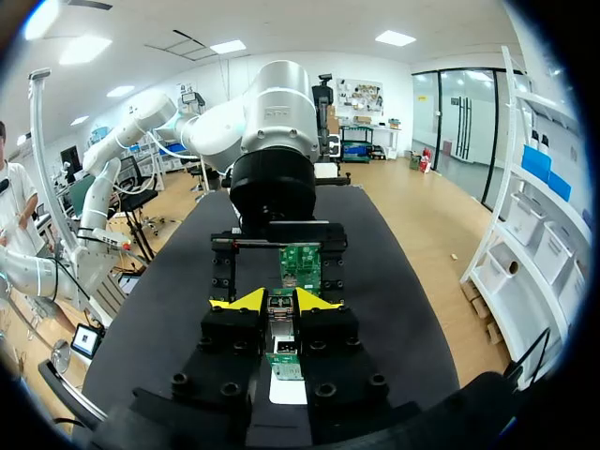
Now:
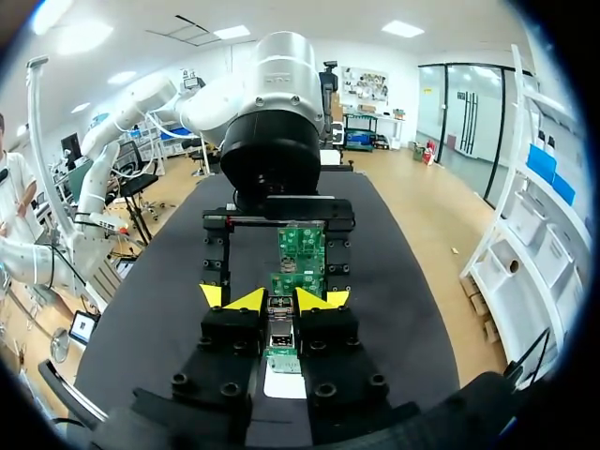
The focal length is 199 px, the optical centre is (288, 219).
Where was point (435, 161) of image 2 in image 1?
[432, 169]
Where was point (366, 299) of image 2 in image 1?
[364, 306]
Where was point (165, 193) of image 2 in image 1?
[164, 208]
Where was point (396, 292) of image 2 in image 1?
[393, 300]
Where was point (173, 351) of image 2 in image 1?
[182, 361]
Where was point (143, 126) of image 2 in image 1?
[142, 141]
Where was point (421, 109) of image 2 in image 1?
[416, 117]
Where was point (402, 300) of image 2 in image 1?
[400, 307]
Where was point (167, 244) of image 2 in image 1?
[172, 261]
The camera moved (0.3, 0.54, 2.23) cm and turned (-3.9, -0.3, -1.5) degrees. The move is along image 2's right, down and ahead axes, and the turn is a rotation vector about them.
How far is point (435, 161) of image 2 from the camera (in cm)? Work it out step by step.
Same point in image 1: (432, 169)
Lens distortion: too large to triangulate
Estimated depth ≈ 317.7 cm
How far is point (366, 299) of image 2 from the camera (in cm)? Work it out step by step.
Same point in image 1: (364, 306)
Lens distortion: too large to triangulate
Estimated depth ≈ 31.0 cm
